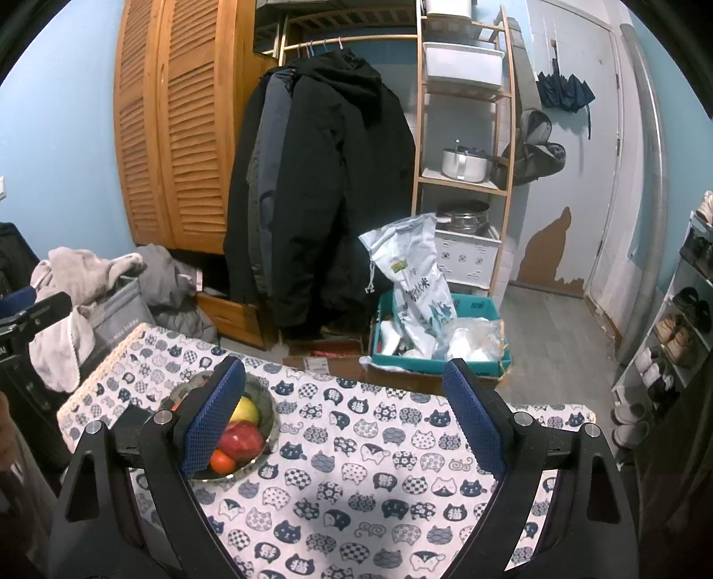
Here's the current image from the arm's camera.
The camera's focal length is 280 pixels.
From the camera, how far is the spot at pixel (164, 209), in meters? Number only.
0.892

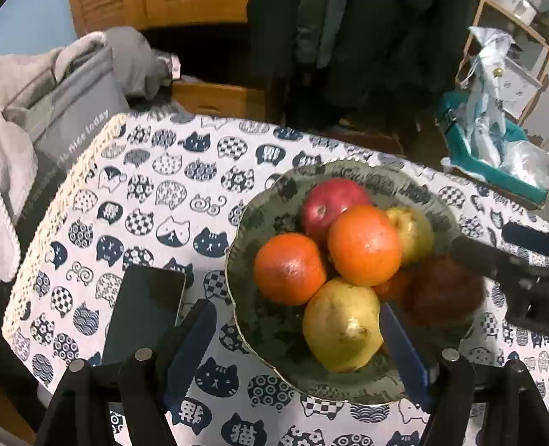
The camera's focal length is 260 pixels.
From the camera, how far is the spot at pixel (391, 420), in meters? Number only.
0.172

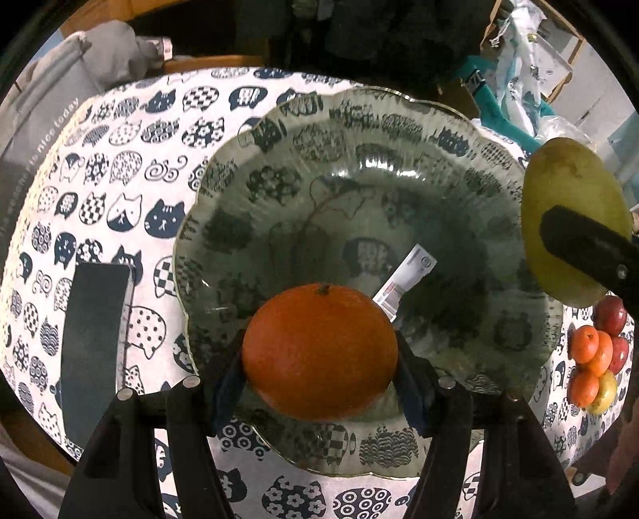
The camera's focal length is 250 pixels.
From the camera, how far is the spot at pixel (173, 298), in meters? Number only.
0.152

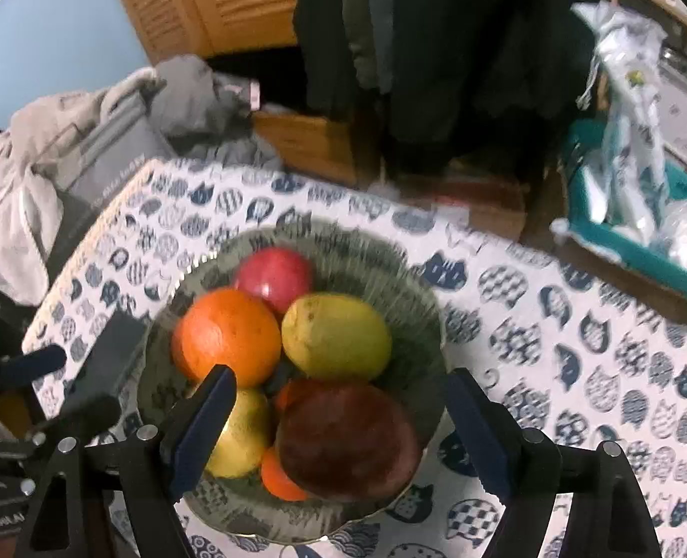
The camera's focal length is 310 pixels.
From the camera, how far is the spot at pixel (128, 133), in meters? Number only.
0.388

